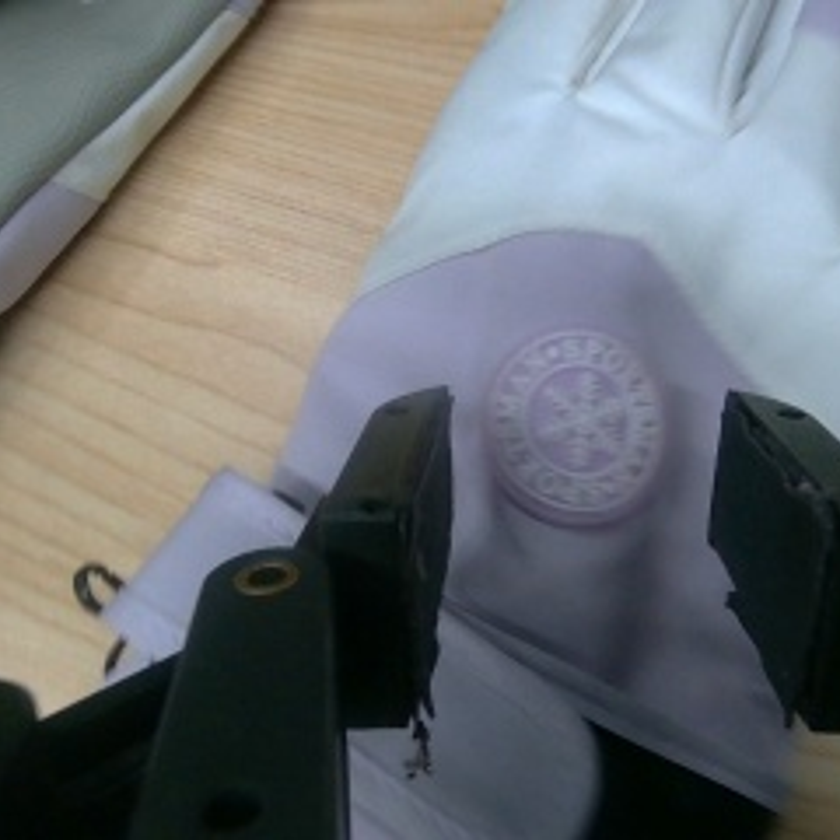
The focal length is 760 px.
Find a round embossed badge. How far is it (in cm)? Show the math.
Location: (575, 393)
Edges: (566, 334), (585, 522)
Apparent size = √((585 − 566)² + (522 − 334)²) = 189 px
True size ≈ 2.5 cm
Depth = focal length × true size ÷ apparent size = 760 × 2.5 ÷ 189 = 10.1 cm
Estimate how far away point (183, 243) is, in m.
0.18
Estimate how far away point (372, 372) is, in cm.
12.0
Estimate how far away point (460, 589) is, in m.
0.10
